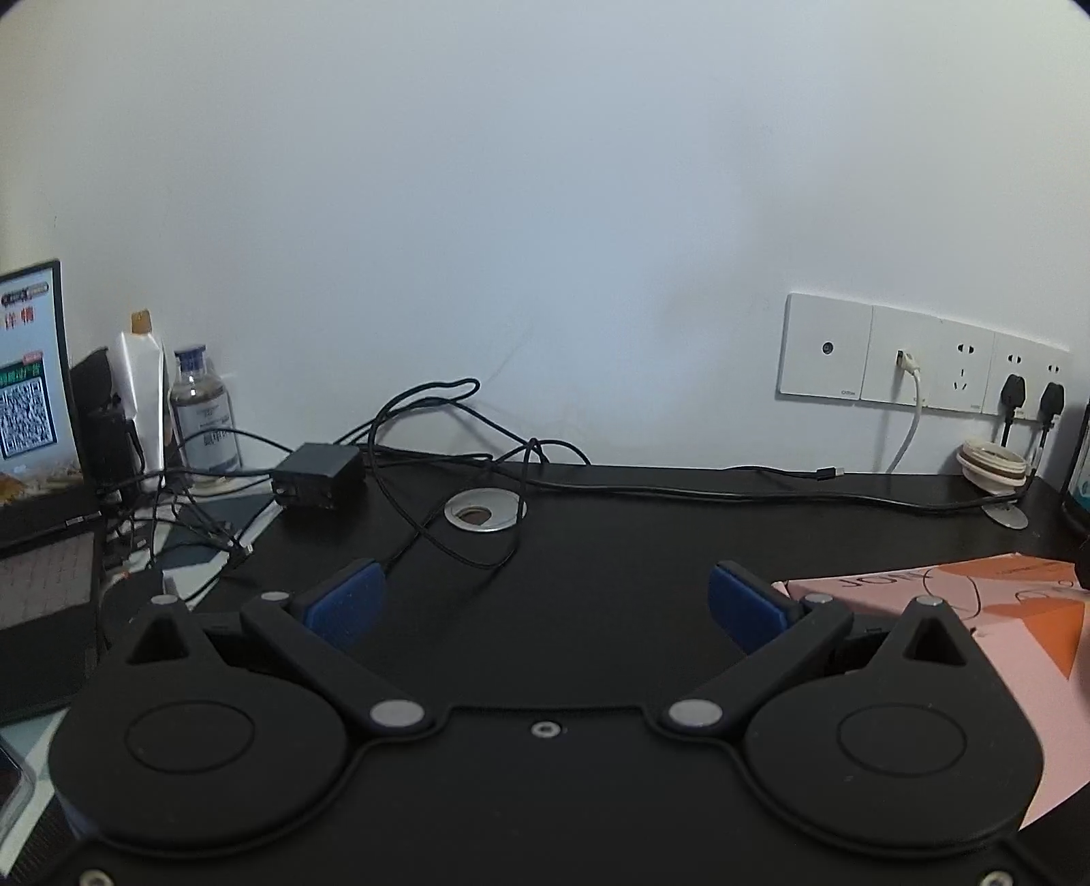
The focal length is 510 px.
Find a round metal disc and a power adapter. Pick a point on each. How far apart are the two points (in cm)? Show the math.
Round metal disc: pixel (490, 509), depth ≈ 36.2 cm
Power adapter: pixel (319, 475), depth ≈ 34.1 cm
Offset across the image ≈ 12.5 cm
Depth offset = 36.2 - 34.1 = 2.1 cm
Total distance = √(offset across the image² + depth offset²) = √(12.5² + 2.1²) = 12.7 cm
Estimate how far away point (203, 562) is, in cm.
32.6
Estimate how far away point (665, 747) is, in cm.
5.3
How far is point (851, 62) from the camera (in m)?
0.297
